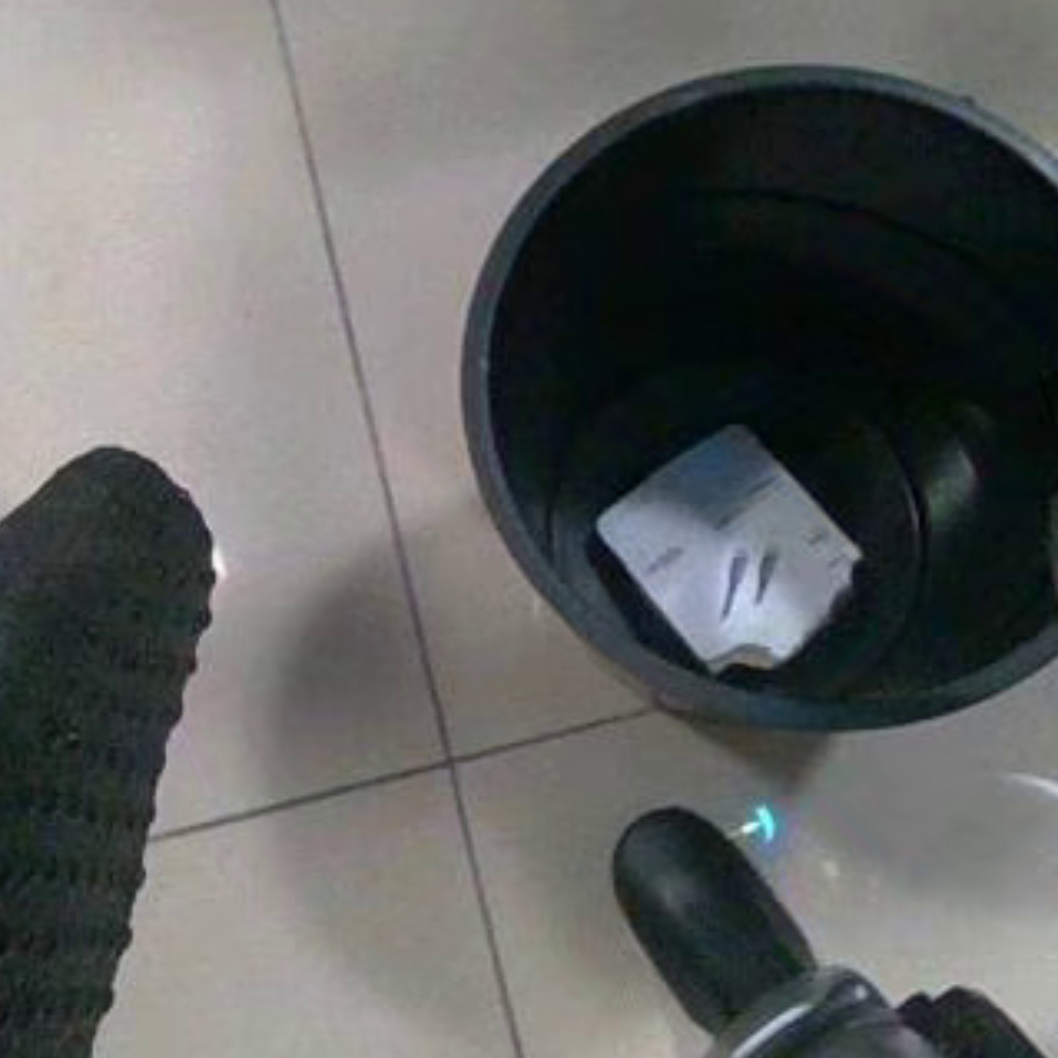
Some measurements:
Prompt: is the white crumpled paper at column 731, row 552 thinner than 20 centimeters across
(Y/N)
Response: Y.

